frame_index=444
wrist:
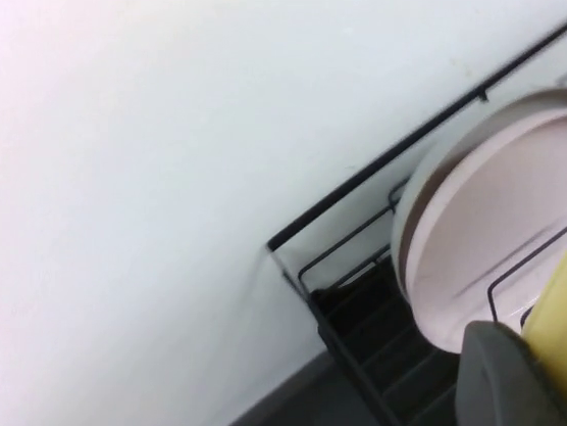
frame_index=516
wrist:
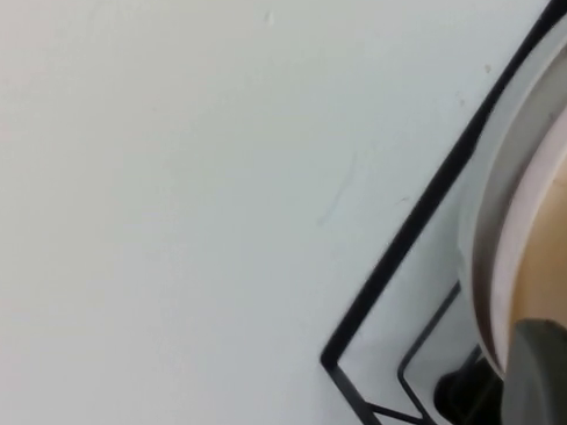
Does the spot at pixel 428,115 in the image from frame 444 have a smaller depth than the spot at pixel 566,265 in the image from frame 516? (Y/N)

N

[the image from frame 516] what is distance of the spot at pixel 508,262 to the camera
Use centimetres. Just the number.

24

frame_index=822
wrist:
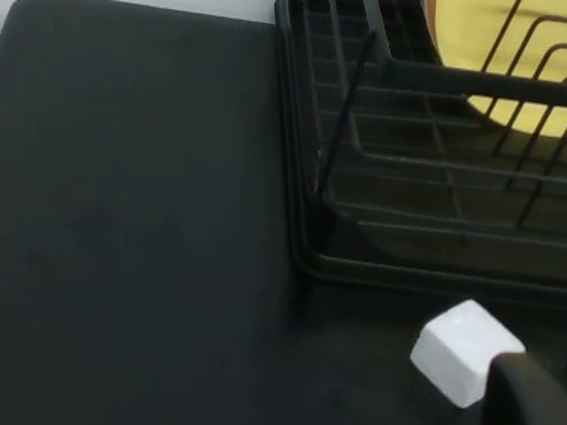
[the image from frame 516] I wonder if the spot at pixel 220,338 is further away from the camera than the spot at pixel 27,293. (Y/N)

Y

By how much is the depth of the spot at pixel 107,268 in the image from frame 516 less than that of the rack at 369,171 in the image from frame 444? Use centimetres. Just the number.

19

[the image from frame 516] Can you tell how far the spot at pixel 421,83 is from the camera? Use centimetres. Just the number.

34

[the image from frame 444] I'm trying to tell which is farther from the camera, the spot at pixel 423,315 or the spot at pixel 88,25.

spot at pixel 423,315

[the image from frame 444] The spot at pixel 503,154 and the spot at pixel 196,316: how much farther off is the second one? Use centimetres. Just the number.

12

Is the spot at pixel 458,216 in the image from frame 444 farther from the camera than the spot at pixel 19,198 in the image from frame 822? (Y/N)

N

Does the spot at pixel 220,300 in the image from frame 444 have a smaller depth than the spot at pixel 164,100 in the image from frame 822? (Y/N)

Y

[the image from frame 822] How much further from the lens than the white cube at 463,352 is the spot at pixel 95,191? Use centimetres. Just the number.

8

